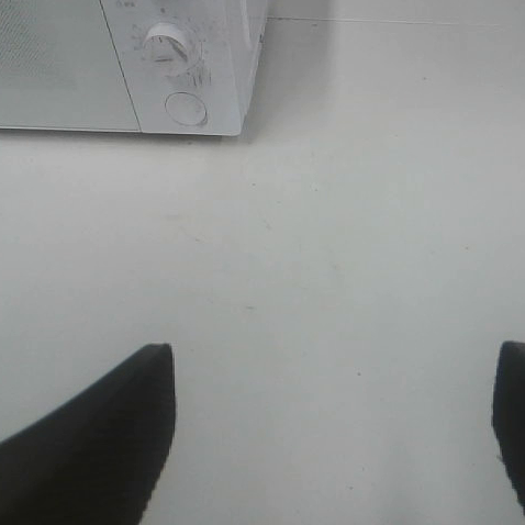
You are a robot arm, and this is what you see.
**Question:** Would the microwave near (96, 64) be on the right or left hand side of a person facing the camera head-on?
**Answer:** right

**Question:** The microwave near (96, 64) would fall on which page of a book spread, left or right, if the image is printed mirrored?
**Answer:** right

